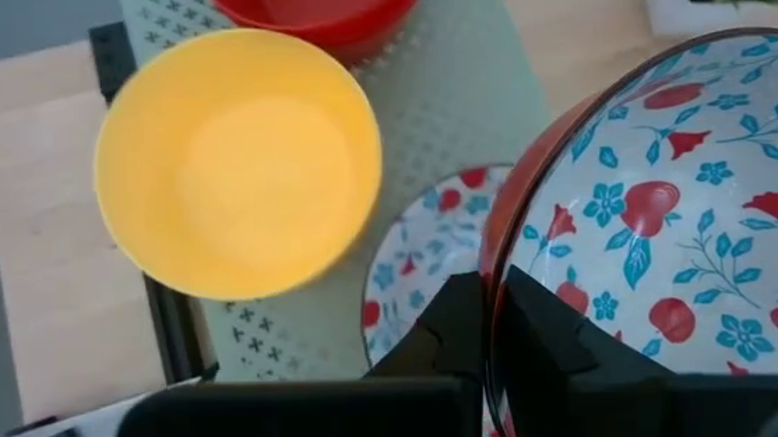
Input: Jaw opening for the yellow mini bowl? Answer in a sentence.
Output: To grasp the yellow mini bowl, the gripper must open about 118 mm.
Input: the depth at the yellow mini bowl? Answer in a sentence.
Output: From the viewpoint of this photo, the yellow mini bowl is 213 mm away.
